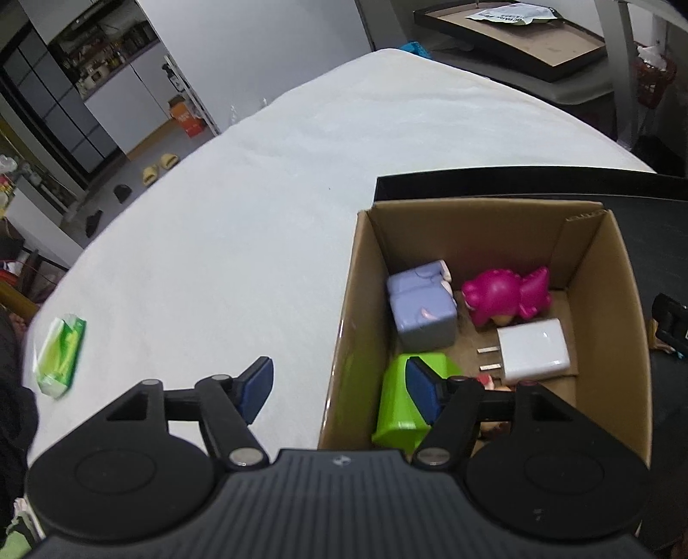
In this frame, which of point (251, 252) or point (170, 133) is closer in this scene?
point (251, 252)

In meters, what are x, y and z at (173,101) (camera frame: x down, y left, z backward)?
(-1.187, 1.066, -1.596)

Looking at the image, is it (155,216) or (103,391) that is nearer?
(103,391)

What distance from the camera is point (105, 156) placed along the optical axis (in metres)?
2.32

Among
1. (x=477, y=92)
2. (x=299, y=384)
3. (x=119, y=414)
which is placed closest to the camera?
(x=119, y=414)

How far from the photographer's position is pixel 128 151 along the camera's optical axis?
2.04m

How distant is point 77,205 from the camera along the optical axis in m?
2.19

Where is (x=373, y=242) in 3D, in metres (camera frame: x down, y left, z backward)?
(-0.026, -0.020, -0.187)

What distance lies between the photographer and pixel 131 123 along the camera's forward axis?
1.89 meters

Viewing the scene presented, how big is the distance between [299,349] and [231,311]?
0.09 meters

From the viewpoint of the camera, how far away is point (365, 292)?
6.71 inches

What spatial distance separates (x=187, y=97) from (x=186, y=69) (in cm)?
52.4

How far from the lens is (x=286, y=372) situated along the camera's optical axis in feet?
0.82

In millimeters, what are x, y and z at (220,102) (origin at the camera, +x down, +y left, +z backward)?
(-840, 545, -1219)

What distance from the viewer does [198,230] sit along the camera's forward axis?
39.7 cm

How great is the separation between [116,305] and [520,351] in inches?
19.11

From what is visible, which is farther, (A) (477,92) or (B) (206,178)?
(B) (206,178)

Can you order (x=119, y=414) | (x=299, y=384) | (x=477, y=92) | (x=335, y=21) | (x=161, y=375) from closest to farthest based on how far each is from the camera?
(x=119, y=414) → (x=299, y=384) → (x=161, y=375) → (x=477, y=92) → (x=335, y=21)

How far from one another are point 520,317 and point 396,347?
0.09 m

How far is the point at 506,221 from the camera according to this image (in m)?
0.16

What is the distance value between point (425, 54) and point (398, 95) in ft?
0.76

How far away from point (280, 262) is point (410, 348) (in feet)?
0.55

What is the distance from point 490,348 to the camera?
0.639 feet
